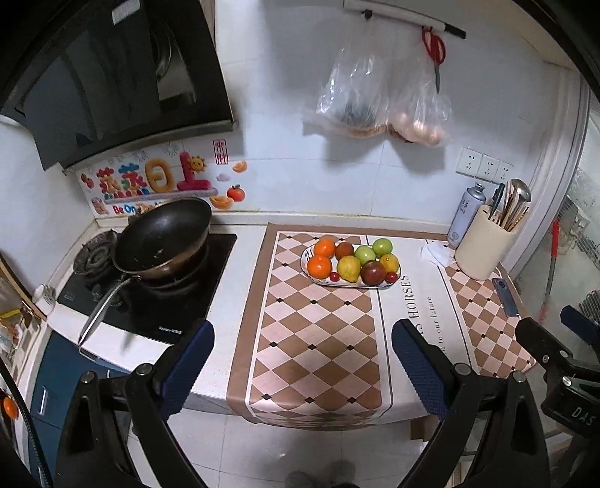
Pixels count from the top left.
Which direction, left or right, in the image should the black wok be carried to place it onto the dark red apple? Right
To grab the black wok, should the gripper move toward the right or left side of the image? Left
